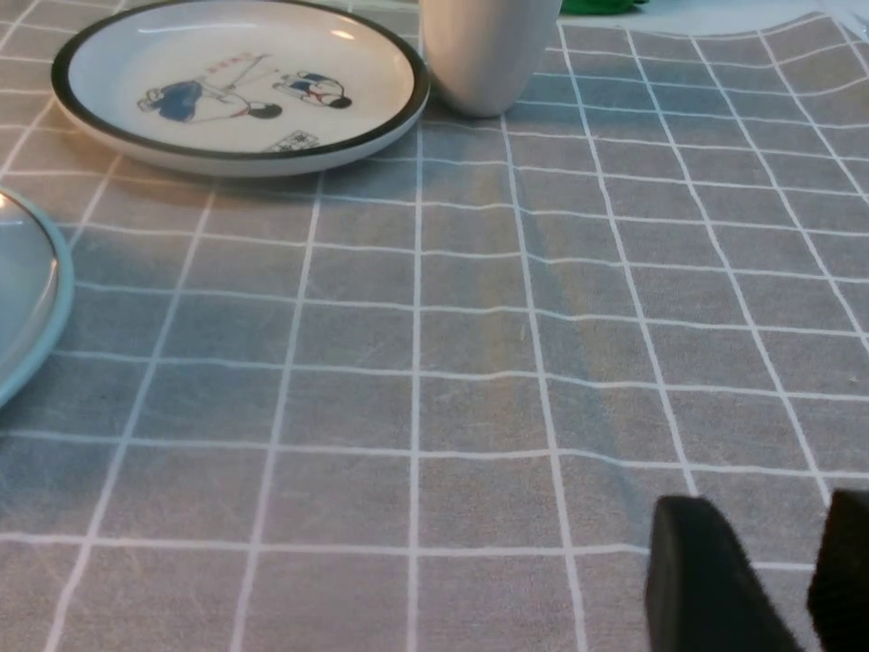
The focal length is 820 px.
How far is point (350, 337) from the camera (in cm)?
32.4
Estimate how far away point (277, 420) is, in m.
0.29
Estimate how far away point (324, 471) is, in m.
0.27
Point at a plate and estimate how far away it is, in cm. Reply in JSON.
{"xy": [224, 87], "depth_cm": 45.2}
